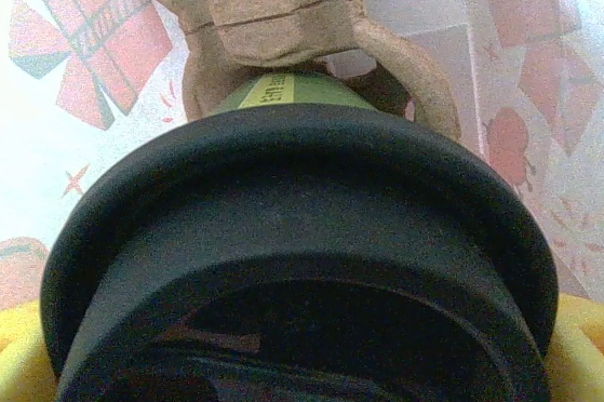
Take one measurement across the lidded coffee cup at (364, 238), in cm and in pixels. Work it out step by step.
True size ≈ 6.9 cm
Edges: (59, 237), (544, 239)
Apparent size = sqrt((544 - 59)^2 + (239 - 237)^2) = 485 px
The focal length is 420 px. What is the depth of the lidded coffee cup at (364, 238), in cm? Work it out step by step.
Depth = focal length * true size / apparent size = 420 * 6.9 / 485 = 6.0 cm
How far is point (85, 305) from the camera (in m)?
0.068
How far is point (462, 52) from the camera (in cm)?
18.1
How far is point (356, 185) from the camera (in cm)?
5.6
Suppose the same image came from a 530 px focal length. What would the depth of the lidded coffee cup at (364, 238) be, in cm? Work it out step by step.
Depth = focal length * true size / apparent size = 530 * 6.9 / 485 = 7.5 cm
